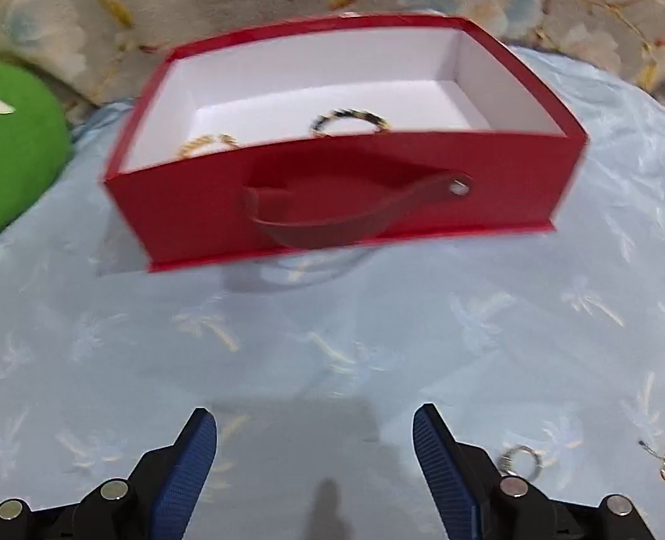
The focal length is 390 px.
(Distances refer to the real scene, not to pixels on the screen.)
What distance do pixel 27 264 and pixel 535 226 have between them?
460mm

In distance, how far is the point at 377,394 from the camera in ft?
0.654

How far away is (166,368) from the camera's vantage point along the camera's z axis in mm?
216

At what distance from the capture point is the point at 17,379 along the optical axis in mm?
210

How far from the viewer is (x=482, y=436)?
0.178 metres

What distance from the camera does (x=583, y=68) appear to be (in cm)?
45.0

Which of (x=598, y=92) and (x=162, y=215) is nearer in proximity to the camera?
(x=162, y=215)

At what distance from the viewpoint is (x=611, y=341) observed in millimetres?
208

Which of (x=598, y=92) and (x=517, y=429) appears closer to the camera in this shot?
(x=517, y=429)

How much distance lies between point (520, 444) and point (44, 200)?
1.640 feet

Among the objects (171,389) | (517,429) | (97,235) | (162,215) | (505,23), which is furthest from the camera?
(505,23)

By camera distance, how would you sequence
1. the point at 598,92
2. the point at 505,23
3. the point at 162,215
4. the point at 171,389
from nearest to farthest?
1. the point at 171,389
2. the point at 162,215
3. the point at 598,92
4. the point at 505,23

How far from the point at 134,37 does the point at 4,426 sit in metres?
0.469

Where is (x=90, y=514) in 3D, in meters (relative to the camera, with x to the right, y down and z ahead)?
(-0.049, 0.049, 0.055)

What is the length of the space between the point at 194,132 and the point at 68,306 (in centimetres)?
22.8

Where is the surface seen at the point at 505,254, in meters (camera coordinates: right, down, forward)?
(0.126, -0.013, 0.264)

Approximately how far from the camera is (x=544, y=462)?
0.537 ft

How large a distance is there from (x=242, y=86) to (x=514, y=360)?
39.1 centimetres

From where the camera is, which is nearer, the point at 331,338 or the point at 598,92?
the point at 331,338

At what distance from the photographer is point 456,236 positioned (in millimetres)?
277

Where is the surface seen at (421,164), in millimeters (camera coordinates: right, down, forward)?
(54, -65, 225)

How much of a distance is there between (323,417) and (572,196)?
11.46 inches

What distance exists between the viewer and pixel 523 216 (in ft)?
0.884
